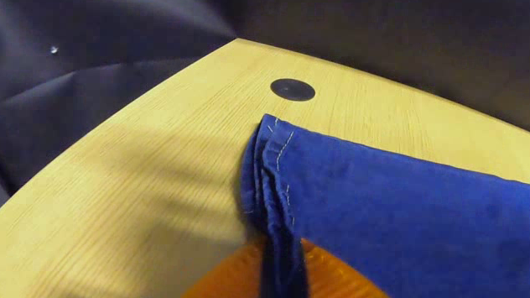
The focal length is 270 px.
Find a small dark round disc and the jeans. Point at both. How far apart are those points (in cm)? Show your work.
Small dark round disc: at (292, 88), depth ≈ 32.5 cm
Jeans: at (423, 217), depth ≈ 17.8 cm
Gap across the image ≈ 16.4 cm
Depth gap = 32.5 - 17.8 = 14.7 cm
Straight-line distance = sqrt(gap across the image^2 + depth gap^2) = sqrt(16.4^2 + 14.7^2) = 22.0 cm
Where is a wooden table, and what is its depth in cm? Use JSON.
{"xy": [111, 200], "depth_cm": 15.1}
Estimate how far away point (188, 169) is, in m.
0.192
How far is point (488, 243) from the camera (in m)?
0.154
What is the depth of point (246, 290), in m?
0.082
